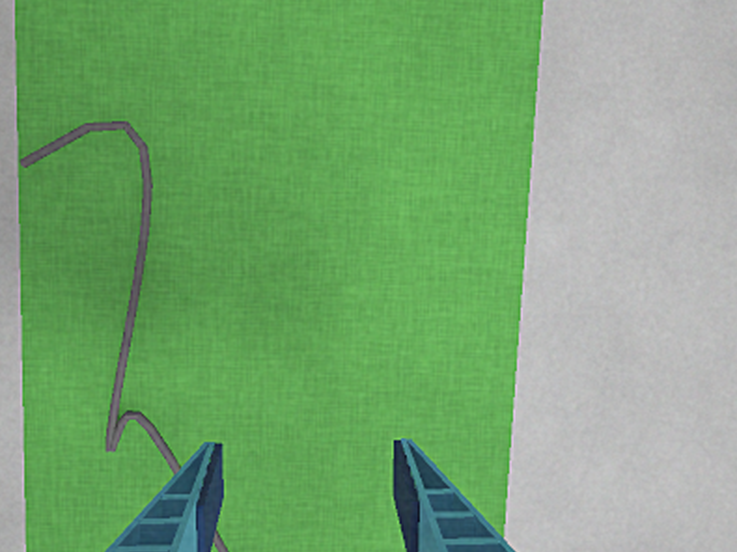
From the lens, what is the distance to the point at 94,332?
0.654ft

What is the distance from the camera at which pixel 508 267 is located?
215mm

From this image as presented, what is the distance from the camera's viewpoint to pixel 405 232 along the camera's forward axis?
0.677ft

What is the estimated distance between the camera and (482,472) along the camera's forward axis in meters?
0.235

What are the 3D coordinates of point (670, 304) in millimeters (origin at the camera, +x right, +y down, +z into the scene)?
(128, 10, 229)

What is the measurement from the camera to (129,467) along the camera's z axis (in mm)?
214

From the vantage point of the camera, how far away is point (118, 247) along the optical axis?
0.631 feet

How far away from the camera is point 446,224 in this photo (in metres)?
0.208

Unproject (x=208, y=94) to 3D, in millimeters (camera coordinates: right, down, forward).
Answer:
(-64, -72, 183)

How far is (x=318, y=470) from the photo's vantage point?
8.87 inches

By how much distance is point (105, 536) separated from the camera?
22.0 cm

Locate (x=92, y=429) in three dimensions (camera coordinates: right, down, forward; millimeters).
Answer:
(-116, 63, 208)
